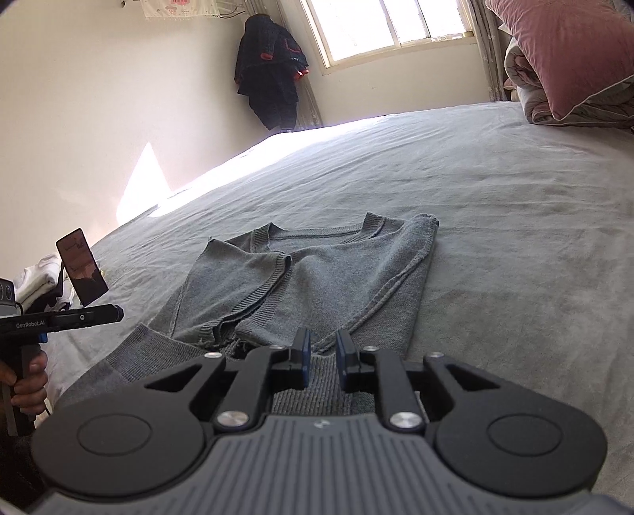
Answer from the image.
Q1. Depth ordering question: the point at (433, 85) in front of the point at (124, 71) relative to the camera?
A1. No.

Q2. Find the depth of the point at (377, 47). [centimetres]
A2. 205.1 cm.

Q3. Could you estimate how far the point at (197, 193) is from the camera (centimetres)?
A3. 101.5 cm.

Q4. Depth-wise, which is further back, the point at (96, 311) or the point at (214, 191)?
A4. The point at (214, 191).

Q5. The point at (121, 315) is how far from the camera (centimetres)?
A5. 24.2 cm.

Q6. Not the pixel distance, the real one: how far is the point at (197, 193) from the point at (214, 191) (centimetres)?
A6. 12.1 cm.

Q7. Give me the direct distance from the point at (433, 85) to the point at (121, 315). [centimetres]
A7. 251.2 cm.

